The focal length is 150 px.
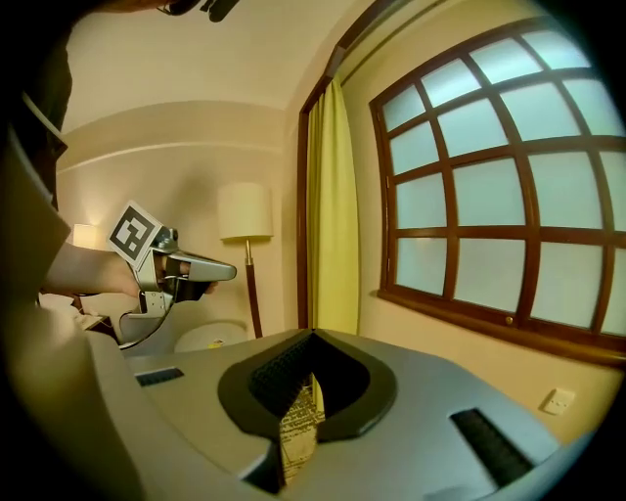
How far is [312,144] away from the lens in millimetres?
798

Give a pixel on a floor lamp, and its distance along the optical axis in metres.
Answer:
[245, 210], 0.909 metres

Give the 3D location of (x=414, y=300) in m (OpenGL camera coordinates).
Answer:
(0.406, -0.210, -0.522)

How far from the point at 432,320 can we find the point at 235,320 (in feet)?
4.782

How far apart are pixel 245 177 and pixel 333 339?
155.8cm

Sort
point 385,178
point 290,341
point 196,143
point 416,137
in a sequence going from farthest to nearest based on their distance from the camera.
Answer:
point 196,143 > point 385,178 > point 416,137 > point 290,341

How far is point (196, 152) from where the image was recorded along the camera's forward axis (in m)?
1.045

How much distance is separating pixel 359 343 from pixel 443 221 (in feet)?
1.939

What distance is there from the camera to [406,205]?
57.8 cm

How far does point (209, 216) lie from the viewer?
1142 mm

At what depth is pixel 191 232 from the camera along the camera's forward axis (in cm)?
107.4

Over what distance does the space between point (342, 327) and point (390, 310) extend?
0.858 ft

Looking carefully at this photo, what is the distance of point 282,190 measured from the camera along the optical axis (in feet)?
4.570

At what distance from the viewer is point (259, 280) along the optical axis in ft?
4.345

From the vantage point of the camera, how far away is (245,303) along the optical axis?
124.4cm

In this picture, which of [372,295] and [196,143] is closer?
[372,295]

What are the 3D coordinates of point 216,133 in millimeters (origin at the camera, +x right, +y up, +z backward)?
(-1007, 1189, -1108)

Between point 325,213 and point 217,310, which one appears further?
point 217,310
